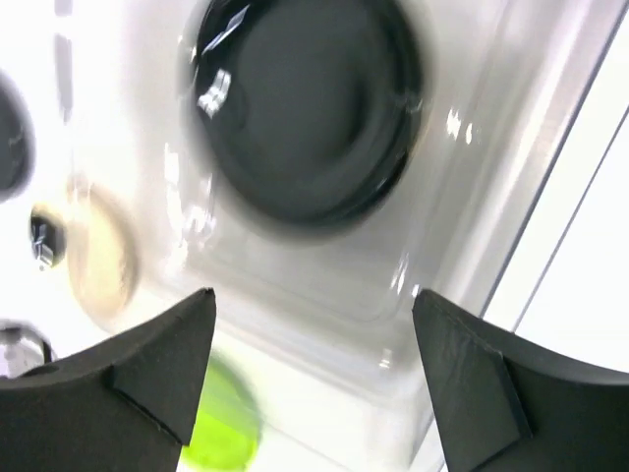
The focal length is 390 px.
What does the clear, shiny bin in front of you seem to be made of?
Transparent plastic

Please say distance from gripper finger tip until the black plate at (306, 109). (Unit: centimetres) Leave out the unit.
13.9

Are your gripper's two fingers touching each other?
No, there is an open gap between the two fingers.

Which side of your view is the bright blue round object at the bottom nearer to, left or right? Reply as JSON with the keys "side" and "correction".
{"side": "left", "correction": "The bright round object at the bottom is green, not blue."}

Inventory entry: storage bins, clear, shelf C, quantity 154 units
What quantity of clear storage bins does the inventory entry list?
154 units

